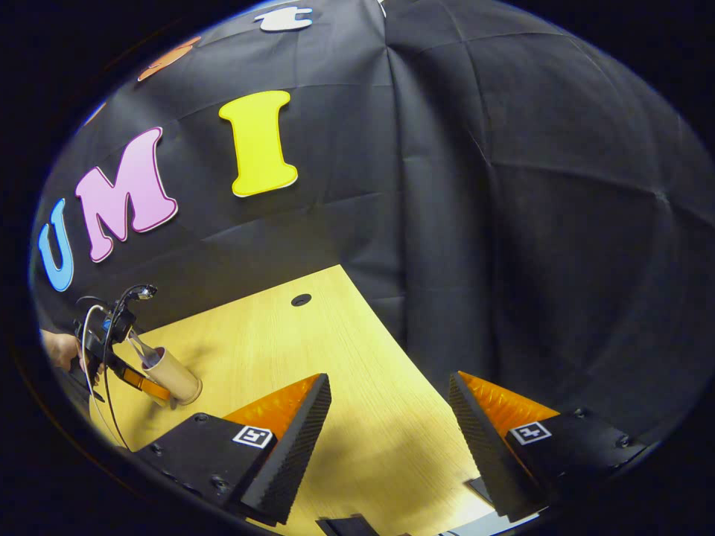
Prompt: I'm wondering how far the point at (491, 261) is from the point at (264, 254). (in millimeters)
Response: I'd say 565 mm.

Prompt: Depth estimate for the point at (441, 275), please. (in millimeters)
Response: It's 566 mm away.

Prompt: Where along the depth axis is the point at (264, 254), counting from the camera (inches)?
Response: Around 24.2 in.

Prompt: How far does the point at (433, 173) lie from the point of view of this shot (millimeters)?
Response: The depth is 478 mm.

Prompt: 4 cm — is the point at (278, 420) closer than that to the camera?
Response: No.

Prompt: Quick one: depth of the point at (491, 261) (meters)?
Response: About 0.458 m from the camera.

